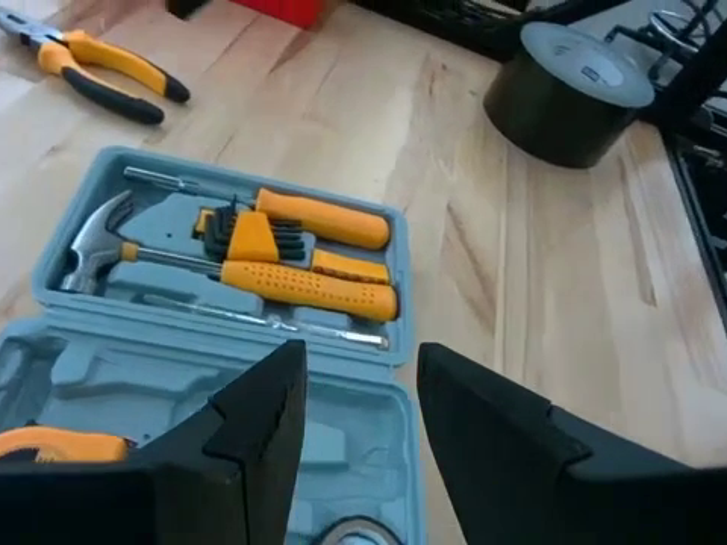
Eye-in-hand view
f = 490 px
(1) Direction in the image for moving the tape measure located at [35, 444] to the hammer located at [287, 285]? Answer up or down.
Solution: up
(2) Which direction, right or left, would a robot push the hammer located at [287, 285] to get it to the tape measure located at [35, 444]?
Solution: left
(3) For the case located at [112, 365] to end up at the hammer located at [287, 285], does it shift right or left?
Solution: right
